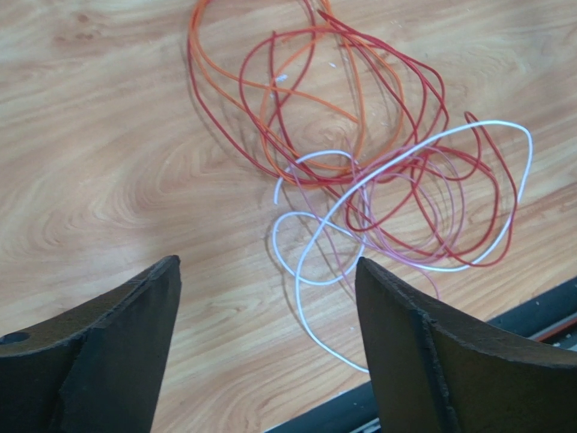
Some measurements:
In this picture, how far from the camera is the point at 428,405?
About 3.2in
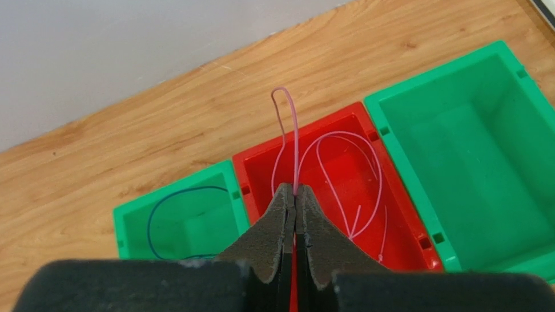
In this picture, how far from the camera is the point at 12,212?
About 19.2in
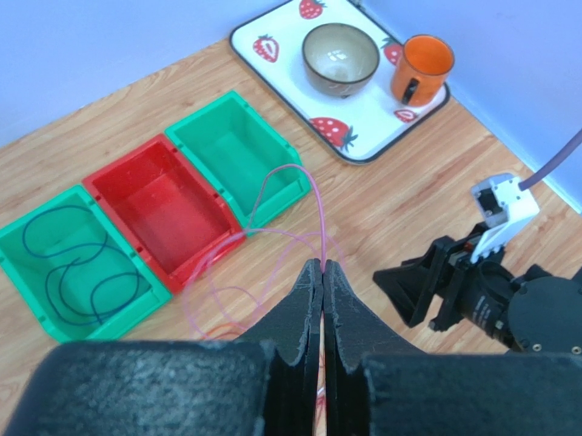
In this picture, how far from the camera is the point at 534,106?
About 25.7in
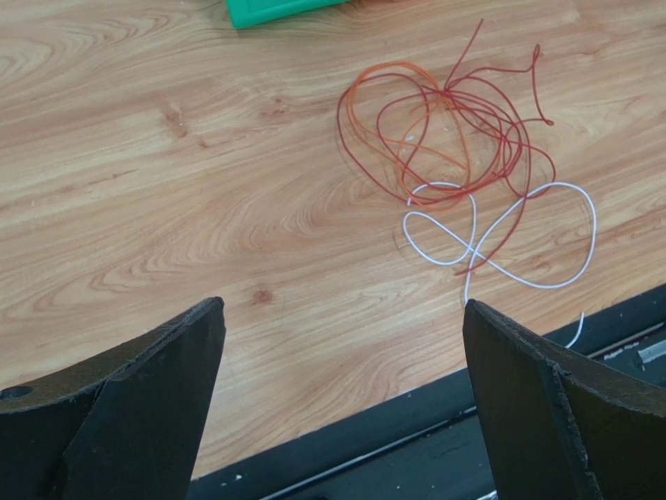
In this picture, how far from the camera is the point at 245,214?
About 15.3in
